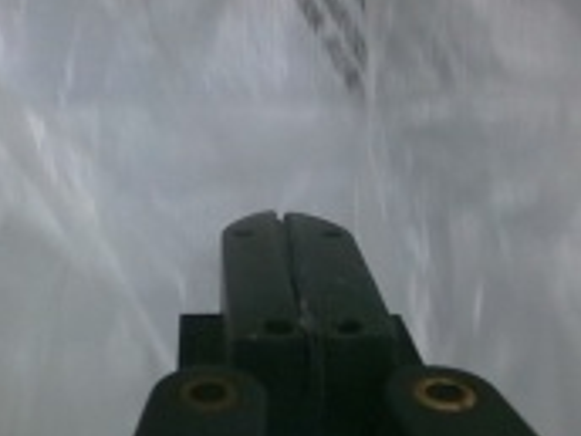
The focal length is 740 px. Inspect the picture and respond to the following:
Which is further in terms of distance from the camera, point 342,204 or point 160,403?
point 342,204

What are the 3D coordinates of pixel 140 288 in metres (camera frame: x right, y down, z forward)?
(-0.029, 0.013, 0.137)

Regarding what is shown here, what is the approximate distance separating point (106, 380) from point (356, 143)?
0.07 meters

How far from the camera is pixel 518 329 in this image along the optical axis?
0.13m

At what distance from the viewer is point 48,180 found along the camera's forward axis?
0.15 metres

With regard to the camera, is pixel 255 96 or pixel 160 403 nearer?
pixel 160 403

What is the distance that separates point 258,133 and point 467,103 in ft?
0.13

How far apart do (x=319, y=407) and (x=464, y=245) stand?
66 mm

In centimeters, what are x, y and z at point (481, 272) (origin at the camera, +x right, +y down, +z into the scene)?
(3.4, 1.0, 13.6)

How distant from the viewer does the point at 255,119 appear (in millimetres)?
147

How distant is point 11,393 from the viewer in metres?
0.13

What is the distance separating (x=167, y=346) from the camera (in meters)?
0.13

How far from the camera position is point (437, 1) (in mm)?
156

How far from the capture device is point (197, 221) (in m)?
0.14

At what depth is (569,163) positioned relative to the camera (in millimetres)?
138

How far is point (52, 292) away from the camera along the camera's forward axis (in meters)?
0.14

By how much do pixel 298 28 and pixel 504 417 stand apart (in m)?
0.10

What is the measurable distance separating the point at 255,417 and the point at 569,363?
8.0cm

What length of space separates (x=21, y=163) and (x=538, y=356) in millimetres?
107

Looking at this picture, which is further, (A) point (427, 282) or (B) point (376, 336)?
(A) point (427, 282)

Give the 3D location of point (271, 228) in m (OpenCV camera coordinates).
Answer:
(-0.003, 0.002, 0.108)
